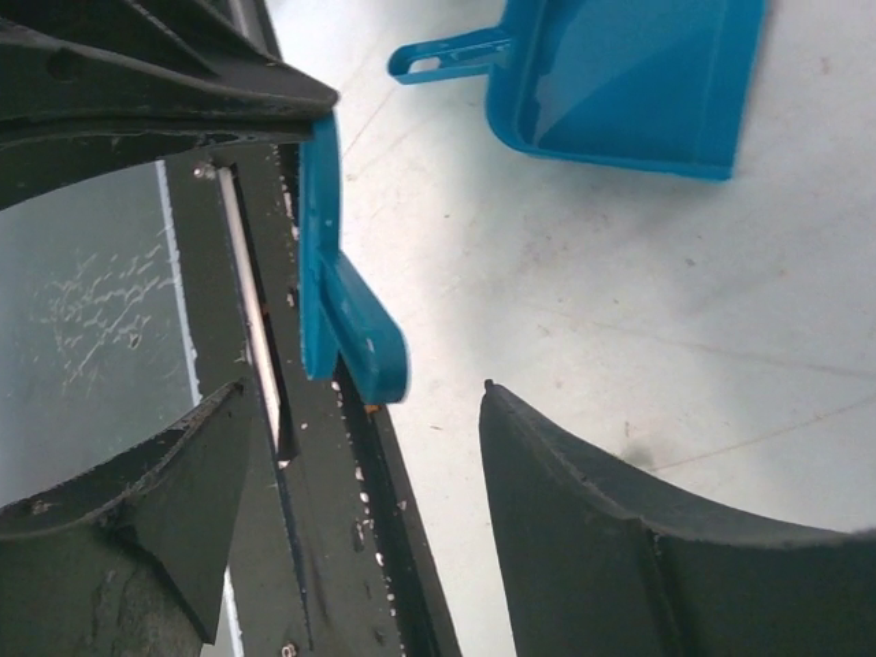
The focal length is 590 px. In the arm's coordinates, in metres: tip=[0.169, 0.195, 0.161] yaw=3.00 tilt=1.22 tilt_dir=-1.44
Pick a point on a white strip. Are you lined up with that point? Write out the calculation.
White strip: at (189, 349)
Going straight down, the gripper lands at: (565, 428)
Gap right in the picture ≈ -0.275 m
Gap up in the picture ≈ 0.070 m
Picture right, in the arm's axes = (cos(yaw), sin(yaw)) = (cos(3.00), sin(3.00)) = (-0.990, 0.141)
Picture up, in the arm's axes = (-sin(yaw), cos(yaw)) = (-0.141, -0.990)
Move = gap right · picture right + gap up · picture up = -0.275 · (-0.990, 0.141) + 0.070 · (-0.141, -0.990) = (0.262, -0.108) m
New position = tip + move = (0.169, 0.195) + (0.262, -0.108) = (0.431, 0.087) m
Distance to move = √(0.262² + (-0.108)²) = 0.283 m
Lined up (within 0.02 m)? 0.283 ≥ 0.02, so no
